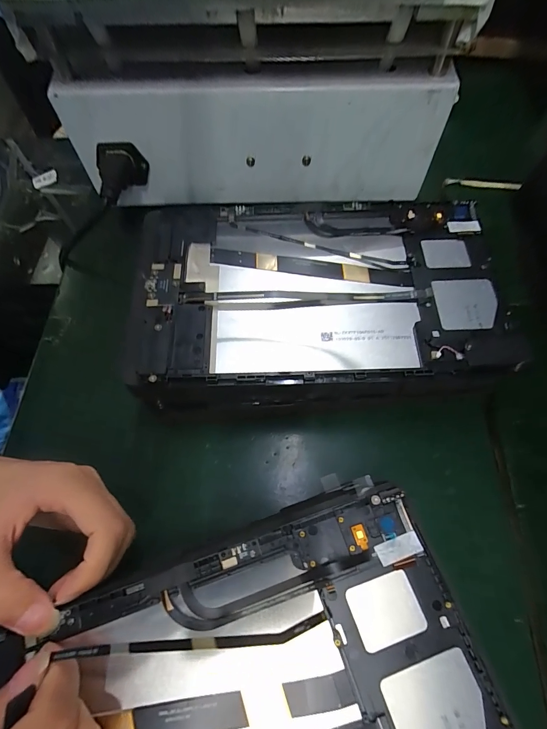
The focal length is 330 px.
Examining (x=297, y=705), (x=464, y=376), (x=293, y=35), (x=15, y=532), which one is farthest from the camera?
(x=293, y=35)

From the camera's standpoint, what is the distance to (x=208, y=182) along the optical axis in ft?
1.091

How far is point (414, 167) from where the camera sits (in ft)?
1.039

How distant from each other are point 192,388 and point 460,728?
209 mm

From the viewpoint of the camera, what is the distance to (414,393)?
0.219 metres

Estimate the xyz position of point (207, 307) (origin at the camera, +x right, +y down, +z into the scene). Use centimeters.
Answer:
(-4.3, -3.2, 22.8)

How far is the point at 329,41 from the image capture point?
0.856ft

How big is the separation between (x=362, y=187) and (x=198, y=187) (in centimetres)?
14.9

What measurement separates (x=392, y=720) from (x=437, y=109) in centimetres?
38.3

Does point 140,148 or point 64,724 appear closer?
point 64,724

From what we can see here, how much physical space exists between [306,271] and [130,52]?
0.642 feet

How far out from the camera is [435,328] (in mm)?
218

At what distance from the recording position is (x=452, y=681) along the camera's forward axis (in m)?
0.122

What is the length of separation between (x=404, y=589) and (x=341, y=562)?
0.033m

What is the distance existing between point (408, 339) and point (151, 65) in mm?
265

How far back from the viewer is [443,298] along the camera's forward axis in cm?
23.1

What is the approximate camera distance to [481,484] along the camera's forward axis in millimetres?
209

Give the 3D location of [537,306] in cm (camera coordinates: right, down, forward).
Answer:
(20.2, -3.8, 26.1)

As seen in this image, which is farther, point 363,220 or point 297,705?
point 363,220

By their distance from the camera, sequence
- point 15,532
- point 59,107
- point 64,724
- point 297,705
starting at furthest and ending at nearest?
point 59,107, point 15,532, point 297,705, point 64,724

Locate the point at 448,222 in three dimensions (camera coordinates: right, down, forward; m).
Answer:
(0.130, -0.097, 0.265)

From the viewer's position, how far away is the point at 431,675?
12.3cm
